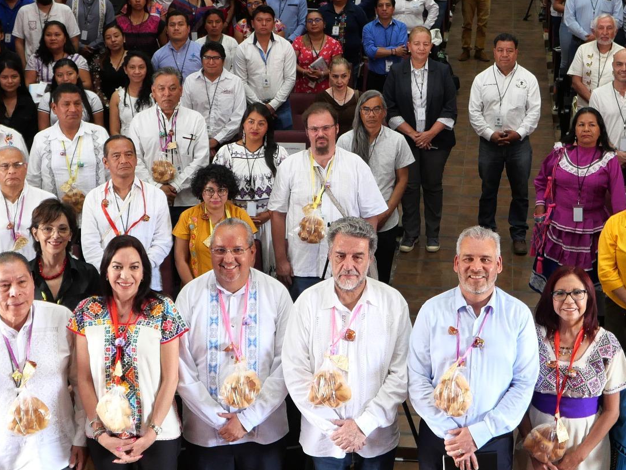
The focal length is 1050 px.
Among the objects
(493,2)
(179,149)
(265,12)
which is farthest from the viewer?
(493,2)

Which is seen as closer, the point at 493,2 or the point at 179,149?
the point at 179,149

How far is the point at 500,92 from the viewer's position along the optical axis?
7246 mm

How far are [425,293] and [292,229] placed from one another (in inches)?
63.9

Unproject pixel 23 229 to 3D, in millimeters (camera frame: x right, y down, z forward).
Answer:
(-1419, -23, 5241)

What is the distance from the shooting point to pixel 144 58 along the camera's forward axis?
7131mm

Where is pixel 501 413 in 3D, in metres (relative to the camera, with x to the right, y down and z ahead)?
(0.69, 0.65, 3.79)

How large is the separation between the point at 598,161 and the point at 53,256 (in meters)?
2.98

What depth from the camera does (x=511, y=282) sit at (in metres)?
7.04

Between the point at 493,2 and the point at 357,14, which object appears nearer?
the point at 357,14

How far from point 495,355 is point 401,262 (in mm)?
3607

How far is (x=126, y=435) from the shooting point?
3896mm

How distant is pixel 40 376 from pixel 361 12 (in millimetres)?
6004

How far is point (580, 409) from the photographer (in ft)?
12.6

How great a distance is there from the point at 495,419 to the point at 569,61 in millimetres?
6141

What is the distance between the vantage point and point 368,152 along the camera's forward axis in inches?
251

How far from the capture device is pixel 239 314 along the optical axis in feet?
13.5

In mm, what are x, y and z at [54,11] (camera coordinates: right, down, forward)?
(-2192, -1896, 9137)

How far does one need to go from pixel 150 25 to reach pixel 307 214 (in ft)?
12.6

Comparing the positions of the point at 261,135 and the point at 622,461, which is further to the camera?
the point at 261,135

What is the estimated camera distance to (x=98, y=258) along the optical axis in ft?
17.4

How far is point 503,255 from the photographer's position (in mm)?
7480

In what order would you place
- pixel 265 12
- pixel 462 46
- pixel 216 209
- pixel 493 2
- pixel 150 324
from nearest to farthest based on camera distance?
pixel 150 324 < pixel 216 209 < pixel 265 12 < pixel 462 46 < pixel 493 2
